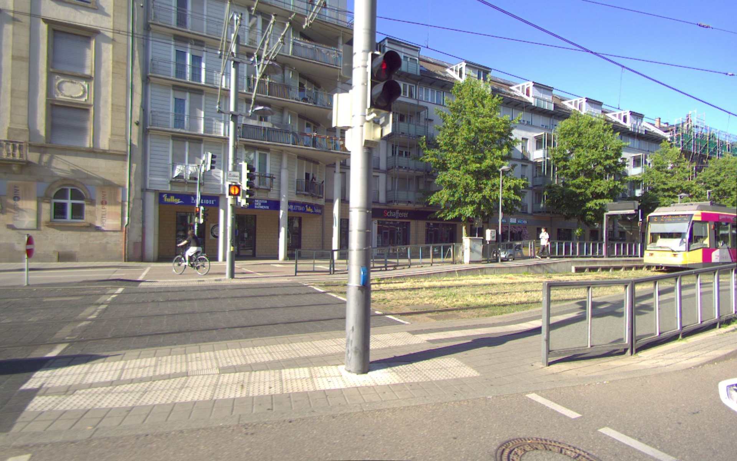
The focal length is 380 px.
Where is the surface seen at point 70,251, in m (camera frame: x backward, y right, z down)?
(-19.14, -15.25, 0.89)

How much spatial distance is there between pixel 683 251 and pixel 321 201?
22.1 m

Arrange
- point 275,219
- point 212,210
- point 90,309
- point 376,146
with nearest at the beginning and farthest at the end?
point 376,146 → point 90,309 → point 212,210 → point 275,219

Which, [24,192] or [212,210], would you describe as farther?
[212,210]

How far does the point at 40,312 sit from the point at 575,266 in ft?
63.6

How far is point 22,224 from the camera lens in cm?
1833

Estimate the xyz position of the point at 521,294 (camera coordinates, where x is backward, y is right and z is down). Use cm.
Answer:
(-1024, 407, 160)

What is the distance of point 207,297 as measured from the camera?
29.3ft

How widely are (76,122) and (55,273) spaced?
899cm

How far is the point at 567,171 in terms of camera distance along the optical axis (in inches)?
1438

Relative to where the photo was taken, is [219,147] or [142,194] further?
[219,147]

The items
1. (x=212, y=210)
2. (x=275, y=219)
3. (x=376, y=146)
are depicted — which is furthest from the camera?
(x=275, y=219)

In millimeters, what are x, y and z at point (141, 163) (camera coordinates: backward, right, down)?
(-20689, -12595, -3698)

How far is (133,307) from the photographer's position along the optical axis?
301 inches

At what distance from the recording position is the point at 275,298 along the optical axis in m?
8.92

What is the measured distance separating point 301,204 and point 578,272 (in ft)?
58.3

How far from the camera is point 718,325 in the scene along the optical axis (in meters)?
6.24

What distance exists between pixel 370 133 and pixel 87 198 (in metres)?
21.3

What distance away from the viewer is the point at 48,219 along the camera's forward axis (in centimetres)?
1889

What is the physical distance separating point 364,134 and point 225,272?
1355 centimetres

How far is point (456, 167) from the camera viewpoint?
3212cm

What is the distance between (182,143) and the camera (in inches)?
856

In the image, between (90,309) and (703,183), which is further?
(703,183)
